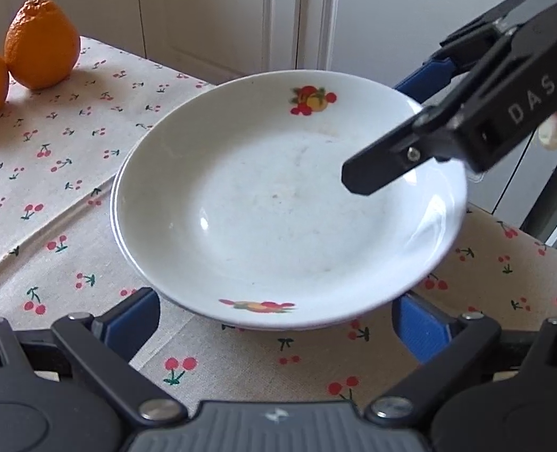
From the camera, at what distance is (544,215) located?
2.476 feet

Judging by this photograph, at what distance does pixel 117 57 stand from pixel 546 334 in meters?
0.433

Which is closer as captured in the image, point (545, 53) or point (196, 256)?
point (545, 53)

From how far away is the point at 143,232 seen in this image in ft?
0.572

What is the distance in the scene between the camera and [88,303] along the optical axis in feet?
0.608

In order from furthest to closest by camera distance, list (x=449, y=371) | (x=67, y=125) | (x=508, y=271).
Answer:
(x=67, y=125), (x=508, y=271), (x=449, y=371)

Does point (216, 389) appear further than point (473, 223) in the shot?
No

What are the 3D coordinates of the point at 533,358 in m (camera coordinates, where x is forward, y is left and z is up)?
(0.070, -0.055, -0.030)

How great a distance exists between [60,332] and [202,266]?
3.76 inches

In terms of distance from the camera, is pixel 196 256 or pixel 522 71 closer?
pixel 522 71

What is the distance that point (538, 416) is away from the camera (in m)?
0.052

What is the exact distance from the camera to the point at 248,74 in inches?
40.34

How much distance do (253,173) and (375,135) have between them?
0.073m

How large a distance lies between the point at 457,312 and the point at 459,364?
0.131 metres

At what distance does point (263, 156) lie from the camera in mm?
224

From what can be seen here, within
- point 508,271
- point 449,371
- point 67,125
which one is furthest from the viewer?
point 67,125

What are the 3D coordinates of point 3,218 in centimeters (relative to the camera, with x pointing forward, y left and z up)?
(21.8, 18.2, 0.2)

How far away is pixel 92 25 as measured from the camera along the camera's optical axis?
3.304 feet

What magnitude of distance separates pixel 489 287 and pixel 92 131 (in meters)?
0.301

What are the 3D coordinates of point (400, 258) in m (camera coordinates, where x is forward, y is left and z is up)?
(0.163, -0.052, -0.014)

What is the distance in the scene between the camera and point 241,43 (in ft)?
3.184

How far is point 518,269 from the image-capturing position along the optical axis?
8.21 inches

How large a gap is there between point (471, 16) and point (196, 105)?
2.084 ft
